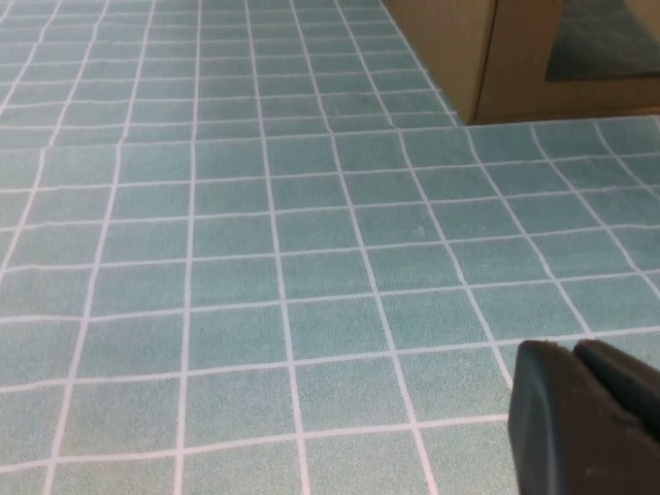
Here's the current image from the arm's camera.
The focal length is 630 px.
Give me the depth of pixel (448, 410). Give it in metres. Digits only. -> 0.262
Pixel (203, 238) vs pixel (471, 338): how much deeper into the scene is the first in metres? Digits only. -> 0.058
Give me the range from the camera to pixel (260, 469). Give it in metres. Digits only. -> 0.241
